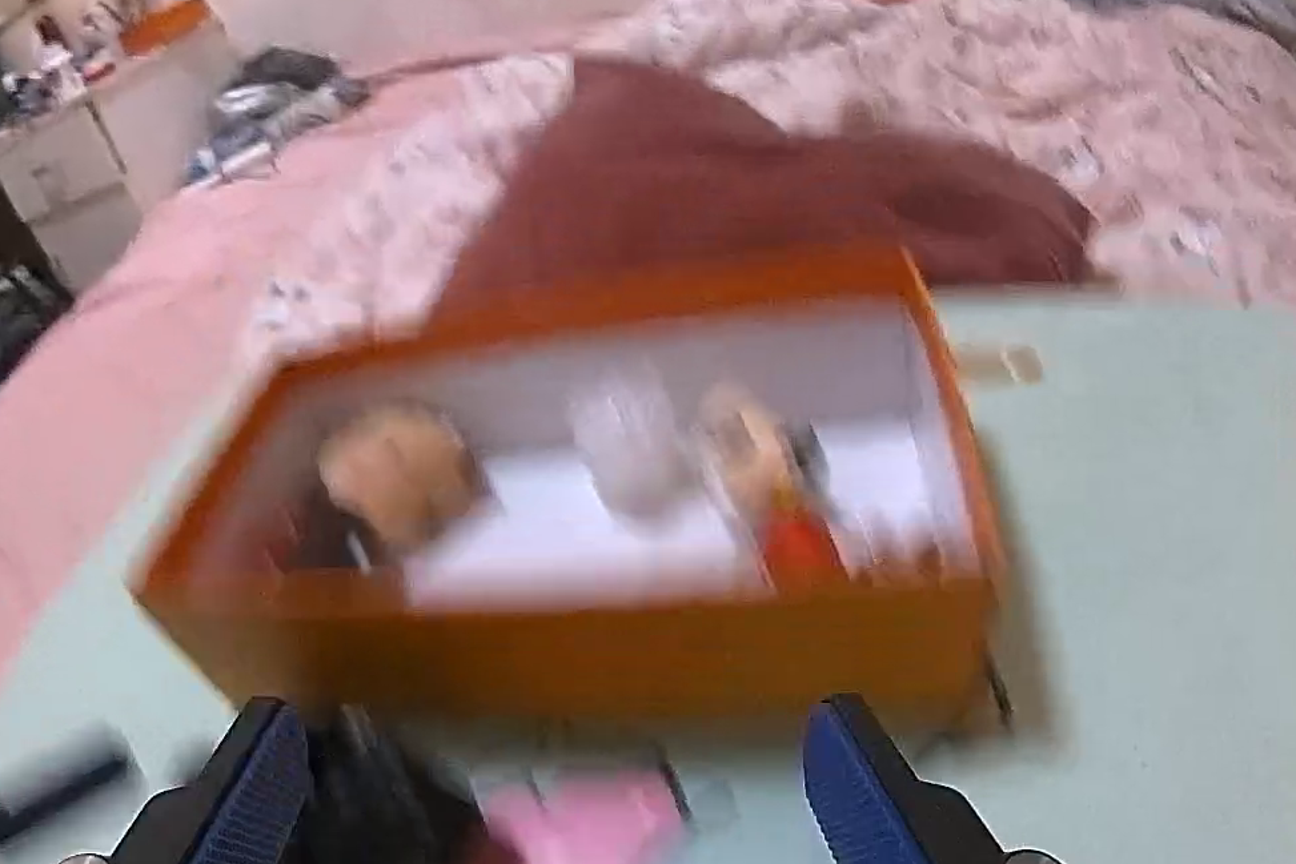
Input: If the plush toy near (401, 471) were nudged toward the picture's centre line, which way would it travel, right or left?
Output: right
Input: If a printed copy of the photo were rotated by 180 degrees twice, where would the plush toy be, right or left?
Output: left
